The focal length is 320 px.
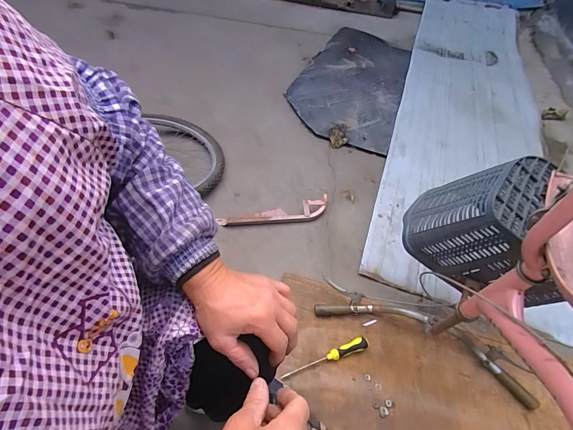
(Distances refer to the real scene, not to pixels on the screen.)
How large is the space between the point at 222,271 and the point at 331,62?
5.551ft

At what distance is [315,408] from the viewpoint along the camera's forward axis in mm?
756

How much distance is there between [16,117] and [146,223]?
0.196 meters

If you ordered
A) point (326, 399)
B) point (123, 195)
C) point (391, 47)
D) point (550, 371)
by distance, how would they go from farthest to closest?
point (391, 47)
point (326, 399)
point (550, 371)
point (123, 195)

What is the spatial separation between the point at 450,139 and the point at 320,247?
84.2 cm

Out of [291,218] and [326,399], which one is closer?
[326,399]

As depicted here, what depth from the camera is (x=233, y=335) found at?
14.28 inches

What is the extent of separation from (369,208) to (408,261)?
0.766 ft

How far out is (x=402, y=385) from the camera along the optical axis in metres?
0.808

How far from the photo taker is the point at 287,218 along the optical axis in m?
1.104

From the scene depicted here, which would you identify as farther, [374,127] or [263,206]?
[374,127]

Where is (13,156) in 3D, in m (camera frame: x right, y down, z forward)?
(-0.141, -0.030, 0.163)

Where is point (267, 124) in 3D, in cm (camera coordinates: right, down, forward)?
(-8.6, -40.6, 145.1)

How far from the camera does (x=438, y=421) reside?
30.46 inches

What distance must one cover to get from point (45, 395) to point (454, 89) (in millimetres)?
2025

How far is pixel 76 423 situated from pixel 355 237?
0.956 meters

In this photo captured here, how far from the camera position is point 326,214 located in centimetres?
114.7

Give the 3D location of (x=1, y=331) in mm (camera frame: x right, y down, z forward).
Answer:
(-155, 63, 172)

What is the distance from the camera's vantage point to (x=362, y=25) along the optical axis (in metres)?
2.104

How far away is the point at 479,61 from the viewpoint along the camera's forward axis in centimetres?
205.0

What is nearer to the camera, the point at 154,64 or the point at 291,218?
the point at 291,218

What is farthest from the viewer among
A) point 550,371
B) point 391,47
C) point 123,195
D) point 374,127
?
point 391,47

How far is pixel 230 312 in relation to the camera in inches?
14.14
